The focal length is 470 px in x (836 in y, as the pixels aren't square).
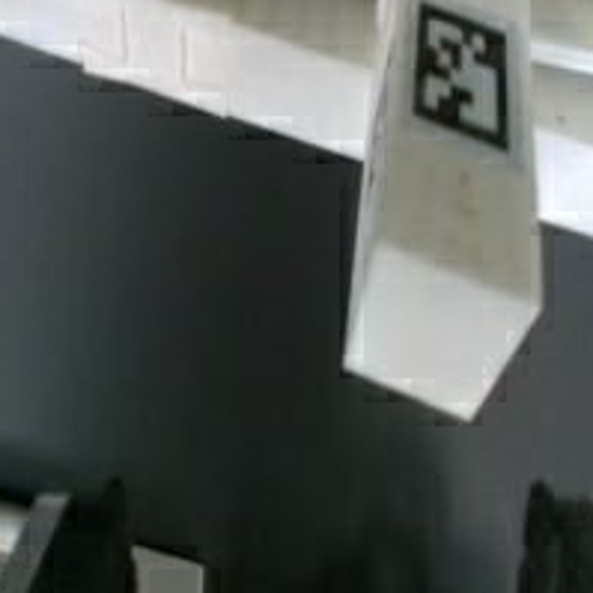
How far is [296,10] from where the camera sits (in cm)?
15.3

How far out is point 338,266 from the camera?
0.23 m

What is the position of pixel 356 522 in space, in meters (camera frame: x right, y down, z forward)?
(0.039, 0.082, 0.306)

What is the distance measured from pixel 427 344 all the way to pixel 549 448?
8.04 inches

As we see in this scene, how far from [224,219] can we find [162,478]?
136 millimetres

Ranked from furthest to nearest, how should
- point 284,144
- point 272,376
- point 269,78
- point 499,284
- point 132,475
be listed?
point 132,475 > point 272,376 > point 284,144 > point 269,78 > point 499,284

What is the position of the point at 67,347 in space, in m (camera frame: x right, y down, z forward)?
(-0.130, 0.016, 0.268)

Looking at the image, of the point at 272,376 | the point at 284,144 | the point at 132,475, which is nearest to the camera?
the point at 284,144

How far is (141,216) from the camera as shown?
0.22 meters

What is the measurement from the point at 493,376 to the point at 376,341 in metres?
0.02

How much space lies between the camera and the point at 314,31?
0.494 ft

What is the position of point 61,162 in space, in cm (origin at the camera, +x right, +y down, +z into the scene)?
(-10.8, -3.5, 21.5)

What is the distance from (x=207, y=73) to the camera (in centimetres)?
15.3

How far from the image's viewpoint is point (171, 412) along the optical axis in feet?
0.92

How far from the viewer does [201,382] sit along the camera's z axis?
0.27 metres

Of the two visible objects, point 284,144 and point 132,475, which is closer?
point 284,144

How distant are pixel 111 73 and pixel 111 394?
152 millimetres

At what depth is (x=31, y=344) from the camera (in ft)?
0.89

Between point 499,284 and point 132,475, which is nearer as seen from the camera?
point 499,284

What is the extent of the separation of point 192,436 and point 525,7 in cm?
23.3

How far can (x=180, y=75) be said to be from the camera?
0.15 meters

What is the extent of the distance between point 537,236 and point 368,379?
17.1 centimetres

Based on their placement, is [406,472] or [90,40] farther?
[406,472]
